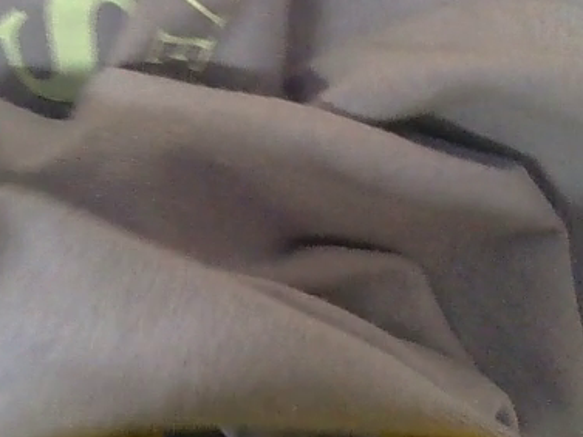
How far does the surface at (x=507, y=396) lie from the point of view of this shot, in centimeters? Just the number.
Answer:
11.6
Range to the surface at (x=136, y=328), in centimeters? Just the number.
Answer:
7.1
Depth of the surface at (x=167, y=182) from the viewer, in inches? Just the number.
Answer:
3.8
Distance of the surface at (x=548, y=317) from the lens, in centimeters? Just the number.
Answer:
11.3
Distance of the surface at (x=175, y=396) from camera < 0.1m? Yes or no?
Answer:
Yes.
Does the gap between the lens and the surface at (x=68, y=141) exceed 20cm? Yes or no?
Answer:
No.
